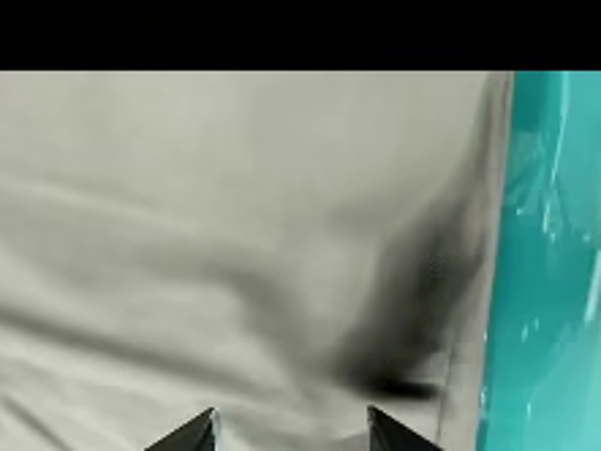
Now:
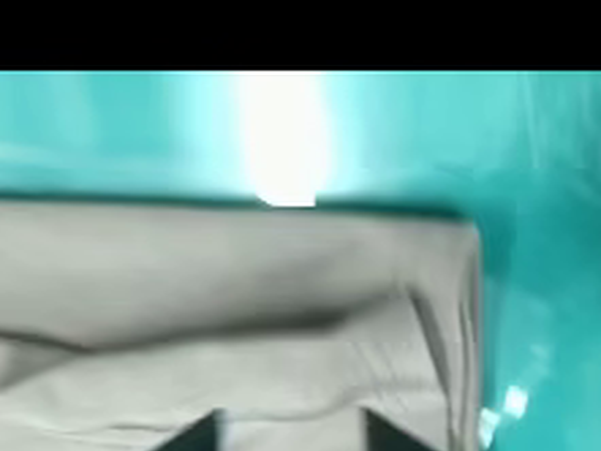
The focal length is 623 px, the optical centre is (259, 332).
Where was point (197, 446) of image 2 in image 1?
on the gripper
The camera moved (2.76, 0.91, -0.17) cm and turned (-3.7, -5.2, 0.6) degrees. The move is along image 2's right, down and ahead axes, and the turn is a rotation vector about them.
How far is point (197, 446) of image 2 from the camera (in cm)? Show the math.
Match in image 1: it moves with the camera, so can't triangulate
Estimated depth ≈ 14.0 cm
